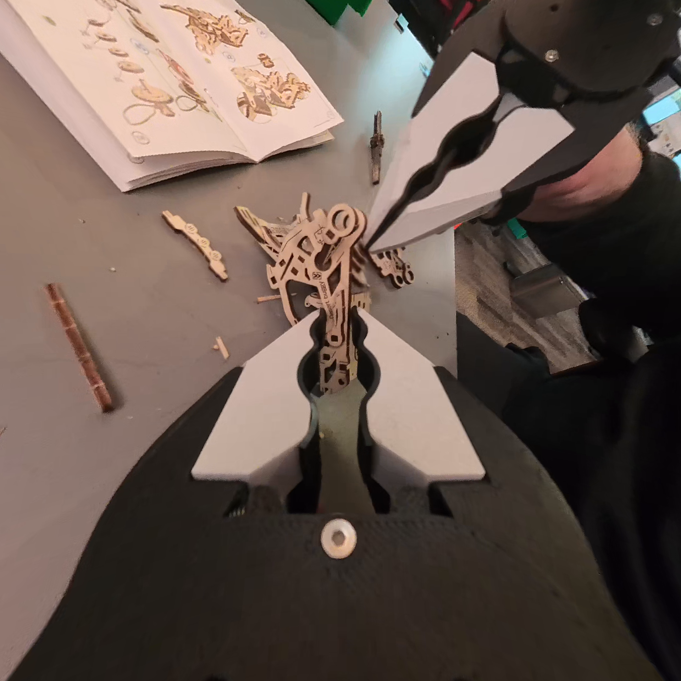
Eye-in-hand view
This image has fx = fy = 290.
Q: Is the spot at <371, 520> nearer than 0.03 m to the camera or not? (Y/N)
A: N
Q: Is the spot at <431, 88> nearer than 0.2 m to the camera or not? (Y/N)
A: Y
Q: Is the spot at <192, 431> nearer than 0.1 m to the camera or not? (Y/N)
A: Y
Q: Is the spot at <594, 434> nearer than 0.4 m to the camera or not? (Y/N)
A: Y
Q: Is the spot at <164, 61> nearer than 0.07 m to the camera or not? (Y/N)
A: N
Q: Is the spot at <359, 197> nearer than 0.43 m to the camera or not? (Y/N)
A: Y
